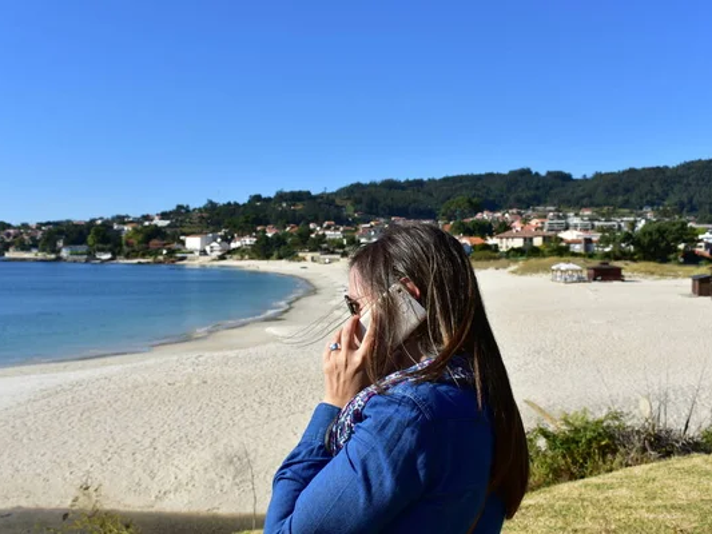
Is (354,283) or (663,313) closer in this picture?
(354,283)

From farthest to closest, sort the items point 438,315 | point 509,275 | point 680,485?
point 509,275 → point 680,485 → point 438,315

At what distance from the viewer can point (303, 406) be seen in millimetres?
10993

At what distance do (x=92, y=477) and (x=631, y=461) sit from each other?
6422 millimetres

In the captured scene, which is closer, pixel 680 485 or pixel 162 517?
pixel 680 485

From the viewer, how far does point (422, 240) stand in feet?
4.38

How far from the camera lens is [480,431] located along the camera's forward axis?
116 centimetres

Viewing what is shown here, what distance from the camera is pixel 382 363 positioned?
1269 mm

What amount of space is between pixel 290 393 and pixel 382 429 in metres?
11.4

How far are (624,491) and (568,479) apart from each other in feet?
4.88

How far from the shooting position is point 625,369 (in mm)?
13312

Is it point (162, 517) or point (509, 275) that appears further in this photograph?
point (509, 275)

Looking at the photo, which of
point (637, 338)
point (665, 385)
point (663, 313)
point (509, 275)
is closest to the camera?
point (665, 385)

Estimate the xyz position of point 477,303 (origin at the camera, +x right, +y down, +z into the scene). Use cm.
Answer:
(25, 8, 130)

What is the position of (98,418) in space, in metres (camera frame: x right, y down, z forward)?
(-4.49, 2.64, 10.93)

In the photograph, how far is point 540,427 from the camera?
6.32 meters

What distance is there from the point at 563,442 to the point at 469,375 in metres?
5.51

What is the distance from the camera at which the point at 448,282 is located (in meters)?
1.29

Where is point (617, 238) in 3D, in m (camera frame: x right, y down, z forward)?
(25.52, -2.79, 60.66)

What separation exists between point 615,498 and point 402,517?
12.8ft

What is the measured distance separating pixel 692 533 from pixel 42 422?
1037 centimetres

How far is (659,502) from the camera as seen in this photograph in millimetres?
4203

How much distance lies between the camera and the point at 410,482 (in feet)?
3.51
